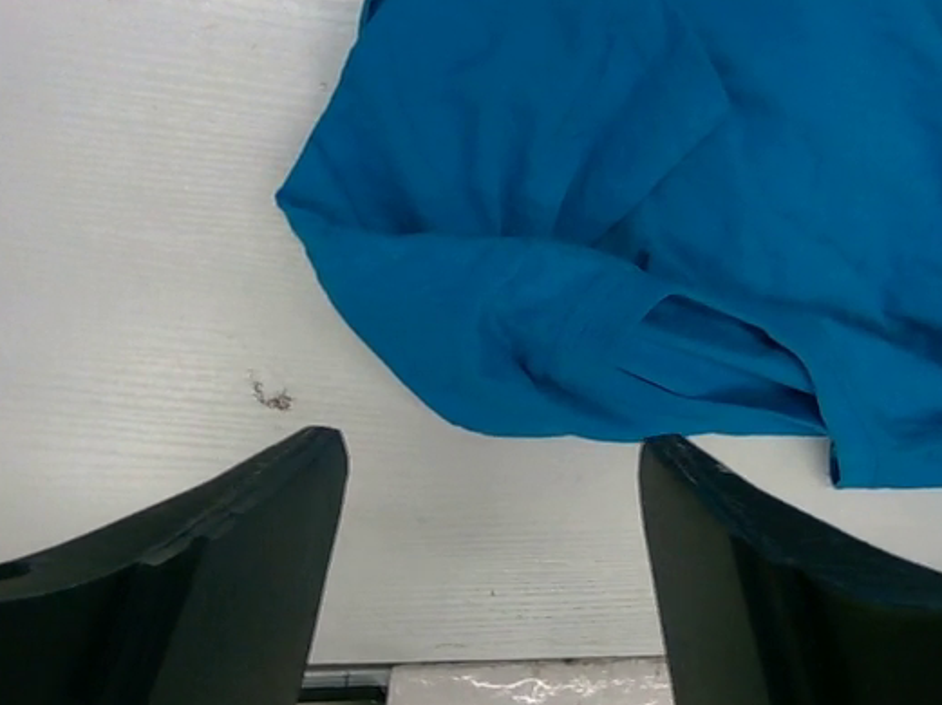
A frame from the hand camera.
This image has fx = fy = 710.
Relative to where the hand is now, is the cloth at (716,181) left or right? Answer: Right.
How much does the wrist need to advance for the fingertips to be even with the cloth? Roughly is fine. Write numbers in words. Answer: Fifteen centimetres.
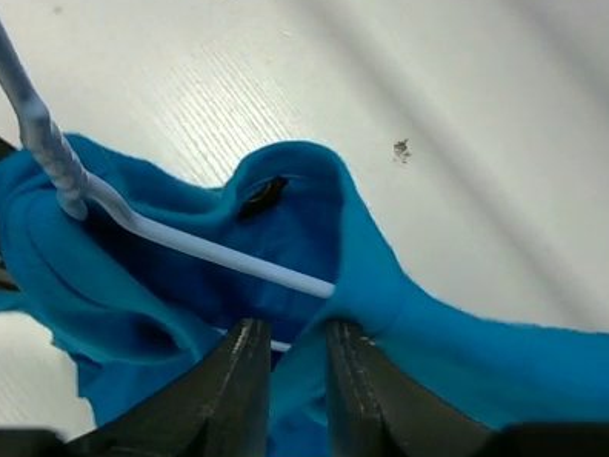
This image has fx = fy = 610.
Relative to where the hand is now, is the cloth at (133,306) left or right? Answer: Left.
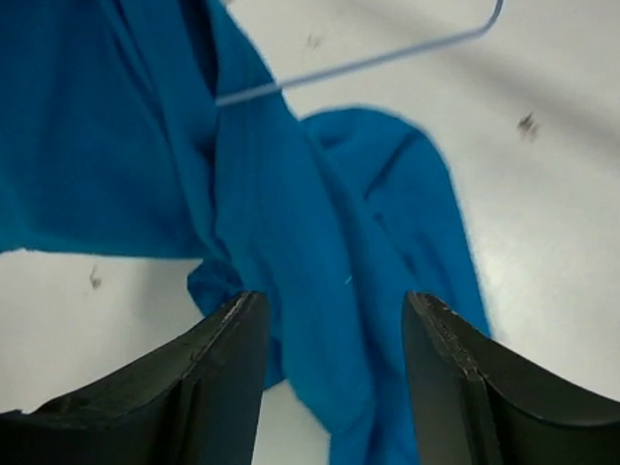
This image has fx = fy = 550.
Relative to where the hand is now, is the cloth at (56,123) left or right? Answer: Left.
